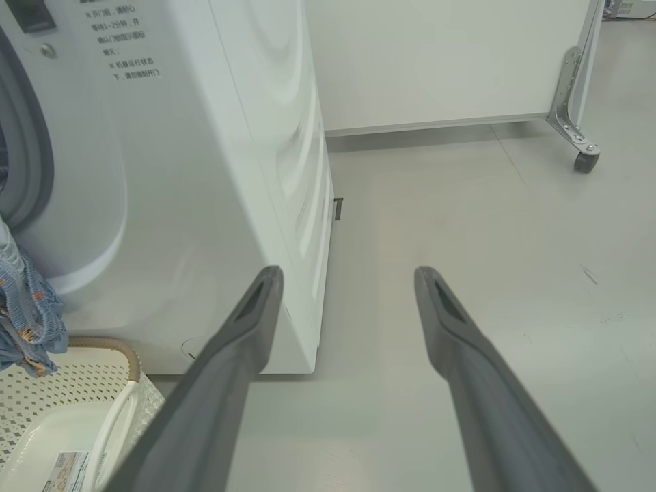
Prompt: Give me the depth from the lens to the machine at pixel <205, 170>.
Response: 25.3 cm

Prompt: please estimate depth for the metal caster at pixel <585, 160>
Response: 79.8 cm

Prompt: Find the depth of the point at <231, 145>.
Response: 25.6 cm

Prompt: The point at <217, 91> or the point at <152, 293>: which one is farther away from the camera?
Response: The point at <152, 293>

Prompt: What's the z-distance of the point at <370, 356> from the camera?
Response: 51.9 cm

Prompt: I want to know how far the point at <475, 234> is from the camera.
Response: 70.6 cm

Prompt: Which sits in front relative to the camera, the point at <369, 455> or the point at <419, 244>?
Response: The point at <369, 455>

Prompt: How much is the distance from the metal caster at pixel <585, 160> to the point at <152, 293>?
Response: 96.0 cm

